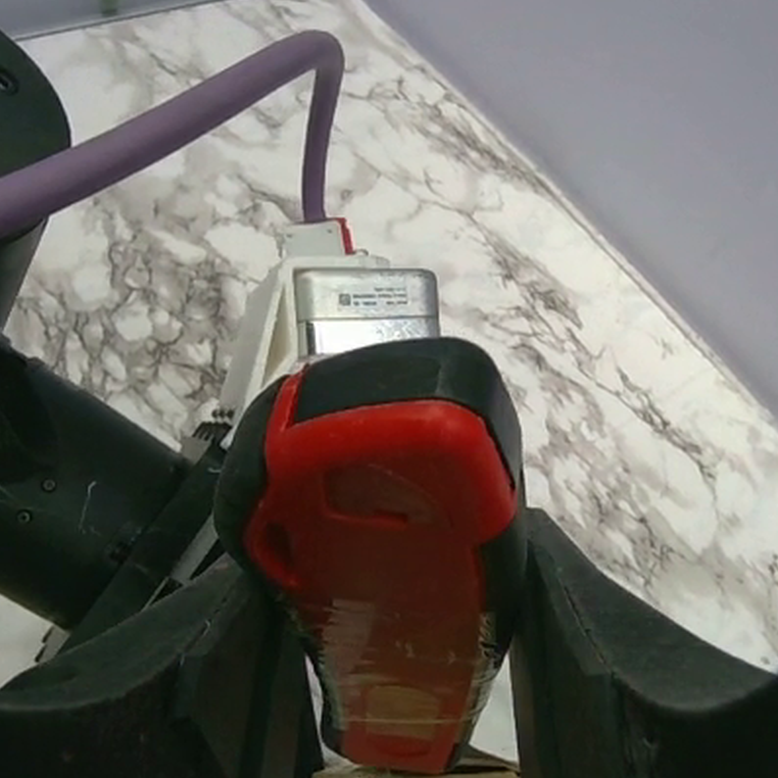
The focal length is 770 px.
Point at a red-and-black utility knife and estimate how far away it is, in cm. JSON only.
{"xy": [371, 490], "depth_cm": 7.8}
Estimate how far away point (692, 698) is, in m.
0.040
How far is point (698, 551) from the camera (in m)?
0.489
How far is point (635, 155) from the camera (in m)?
0.574
